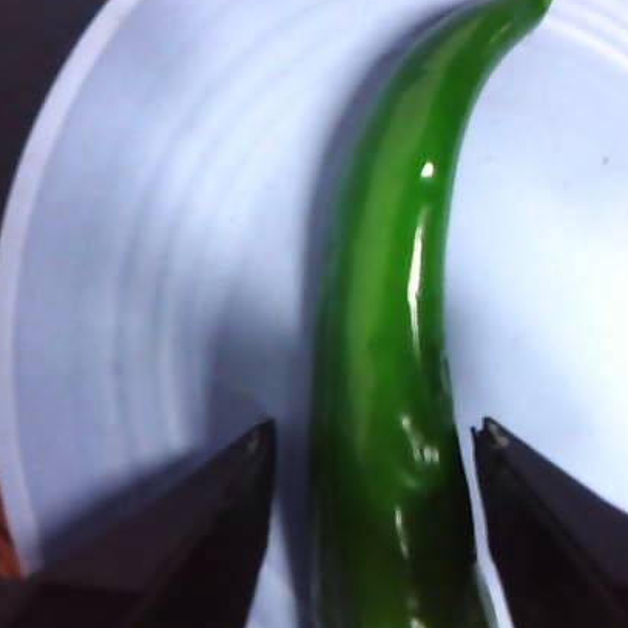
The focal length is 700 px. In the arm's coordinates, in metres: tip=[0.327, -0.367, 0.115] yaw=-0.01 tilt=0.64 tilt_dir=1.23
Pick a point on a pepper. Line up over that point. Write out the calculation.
Pepper: pixel (398, 597)
Going straight down, the gripper lands at: (377, 443)
Offset right in the image ≈ 0.001 m
Offset up in the image ≈ -0.025 m
Image right, in the arm's axes = (cos(yaw), sin(yaw)) = (cos(-0.01), sin(-0.01)) = (1.000, -0.010)
Image up, in the arm's axes = (-sin(yaw), cos(yaw)) = (0.010, 1.000)
Move = offset right × image right + offset up × image up = 0.001 × (1.000, -0.010) + (-0.025) × (0.010, 1.000) = (0.001, -0.025) m
Target = tip + move = (0.327, -0.367) + (0.001, -0.025) = (0.328, -0.392) m
Length of the move = √(0.001² + (-0.025)²) = 0.025 m
Already lined up (within 0.02 m)? 0.025 ≥ 0.02, so no
